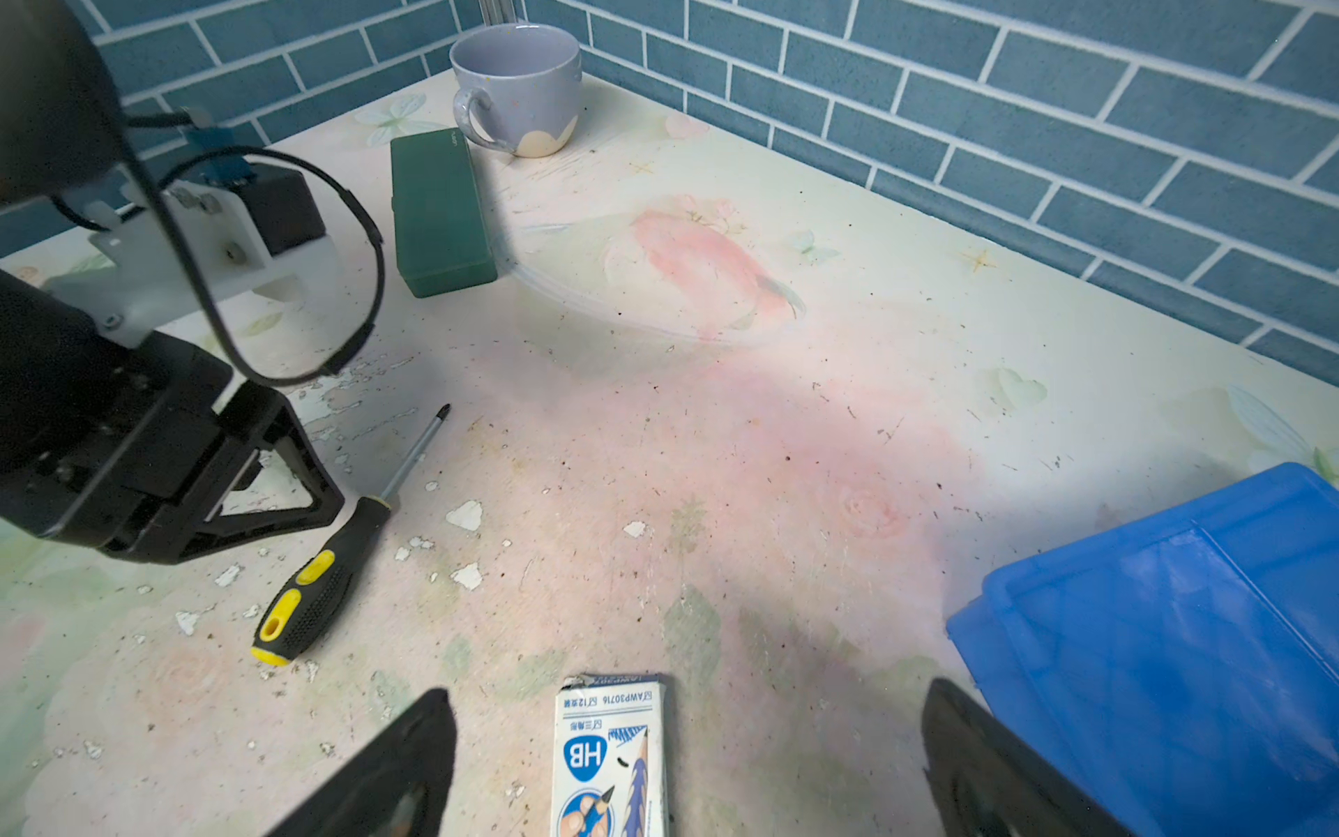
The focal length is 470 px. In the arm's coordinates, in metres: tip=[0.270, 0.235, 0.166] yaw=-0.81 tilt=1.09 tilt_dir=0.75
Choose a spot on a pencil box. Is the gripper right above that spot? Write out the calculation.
Pencil box: at (613, 760)
Spot straight below the gripper: (670, 754)
Error right in the image: about -0.025 m
Error up in the image: about -0.003 m
Image right, in the arm's axes = (cos(yaw), sin(yaw)) = (cos(-0.81), sin(-0.81)) = (0.689, -0.724)
Image up, in the arm's axes = (-sin(yaw), cos(yaw)) = (0.724, 0.689)
Move = error right * image right + error up * image up = -0.025 * (0.689, -0.724) + (-0.003) * (0.724, 0.689) = (-0.019, 0.016) m
Target = tip + move = (0.270, 0.235) + (-0.019, 0.016) = (0.251, 0.251) m
Length of the move = sqrt((-0.019)^2 + 0.016^2) = 0.025 m
Lined up (within 0.02 m)? 0.025 >= 0.02, so no
